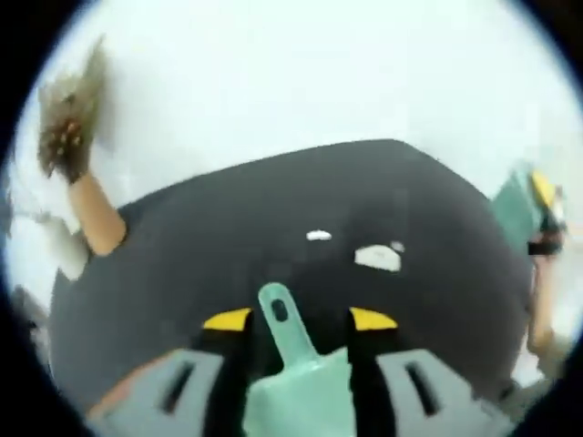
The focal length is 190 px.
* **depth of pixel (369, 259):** 23.1 cm
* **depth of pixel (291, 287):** 20.5 cm
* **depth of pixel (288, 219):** 28.3 cm
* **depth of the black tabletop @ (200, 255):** 22.7 cm
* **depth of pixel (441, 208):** 32.6 cm
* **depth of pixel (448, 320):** 16.2 cm
